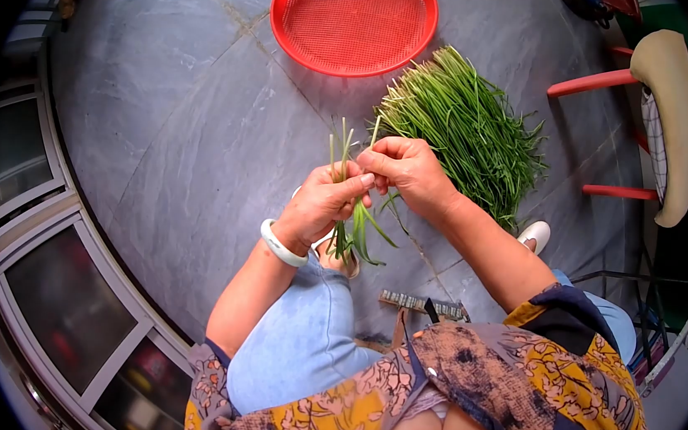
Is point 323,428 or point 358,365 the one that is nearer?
point 323,428

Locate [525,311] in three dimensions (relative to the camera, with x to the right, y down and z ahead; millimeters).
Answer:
(221, 117, 236)

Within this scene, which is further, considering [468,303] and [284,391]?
[468,303]

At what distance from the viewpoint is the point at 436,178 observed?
0.271 m

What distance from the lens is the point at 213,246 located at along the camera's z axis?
64.7 cm

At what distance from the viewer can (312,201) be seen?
29.3 centimetres

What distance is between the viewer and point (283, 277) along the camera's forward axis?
306mm

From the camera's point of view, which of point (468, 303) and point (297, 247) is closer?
point (297, 247)

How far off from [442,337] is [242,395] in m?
0.194

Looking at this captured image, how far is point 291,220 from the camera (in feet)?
0.962

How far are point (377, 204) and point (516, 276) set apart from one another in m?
0.371

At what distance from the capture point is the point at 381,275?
2.118 feet

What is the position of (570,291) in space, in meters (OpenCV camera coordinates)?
(0.255, 0.086, 0.192)

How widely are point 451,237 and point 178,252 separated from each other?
747 mm

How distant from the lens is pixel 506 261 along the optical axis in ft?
0.836

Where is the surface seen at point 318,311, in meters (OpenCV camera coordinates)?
(-0.028, 0.103, 0.258)

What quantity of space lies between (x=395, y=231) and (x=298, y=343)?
0.440m

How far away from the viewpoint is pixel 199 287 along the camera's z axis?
0.690 metres

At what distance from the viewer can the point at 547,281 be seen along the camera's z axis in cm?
23.4

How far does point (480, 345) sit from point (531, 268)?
125 mm

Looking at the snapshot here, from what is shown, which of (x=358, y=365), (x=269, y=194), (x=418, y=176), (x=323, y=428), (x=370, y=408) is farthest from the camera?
(x=269, y=194)

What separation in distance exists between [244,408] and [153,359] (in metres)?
0.828

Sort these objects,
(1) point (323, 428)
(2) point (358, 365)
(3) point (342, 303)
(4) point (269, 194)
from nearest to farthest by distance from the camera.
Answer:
(1) point (323, 428), (2) point (358, 365), (3) point (342, 303), (4) point (269, 194)
